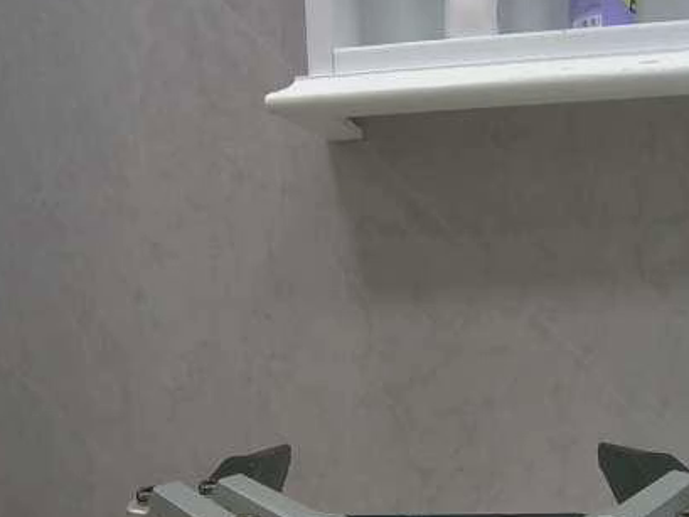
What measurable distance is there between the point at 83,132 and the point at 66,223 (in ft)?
0.262

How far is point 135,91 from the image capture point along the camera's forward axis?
58.7cm

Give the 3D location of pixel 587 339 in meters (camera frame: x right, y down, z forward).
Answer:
(0.185, 0.062, 0.489)

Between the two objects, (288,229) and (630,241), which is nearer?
(630,241)

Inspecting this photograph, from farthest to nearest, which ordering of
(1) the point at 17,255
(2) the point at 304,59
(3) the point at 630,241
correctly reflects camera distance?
1. (1) the point at 17,255
2. (2) the point at 304,59
3. (3) the point at 630,241

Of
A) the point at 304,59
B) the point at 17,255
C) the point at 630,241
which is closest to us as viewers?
the point at 630,241

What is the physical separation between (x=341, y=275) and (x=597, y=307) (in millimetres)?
202

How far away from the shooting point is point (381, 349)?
1.745 ft

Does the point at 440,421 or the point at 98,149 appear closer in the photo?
the point at 440,421

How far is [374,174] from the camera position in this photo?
1.738 feet

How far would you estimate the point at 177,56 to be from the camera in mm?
576

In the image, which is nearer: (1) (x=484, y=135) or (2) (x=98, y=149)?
(1) (x=484, y=135)

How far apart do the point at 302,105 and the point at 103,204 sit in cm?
26.4

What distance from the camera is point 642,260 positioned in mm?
477

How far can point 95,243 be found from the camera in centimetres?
60.0

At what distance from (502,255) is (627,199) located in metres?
0.101

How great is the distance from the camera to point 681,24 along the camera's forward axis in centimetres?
37.7

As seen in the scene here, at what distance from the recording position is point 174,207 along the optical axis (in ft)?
1.901

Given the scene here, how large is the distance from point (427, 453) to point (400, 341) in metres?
0.095

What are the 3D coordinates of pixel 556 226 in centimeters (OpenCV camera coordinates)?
(16.1, -2.4, 49.3)

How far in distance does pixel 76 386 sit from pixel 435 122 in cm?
39.0

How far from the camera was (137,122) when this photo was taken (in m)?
0.587

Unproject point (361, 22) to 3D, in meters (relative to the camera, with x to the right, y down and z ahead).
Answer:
(0.014, -0.175, 0.507)
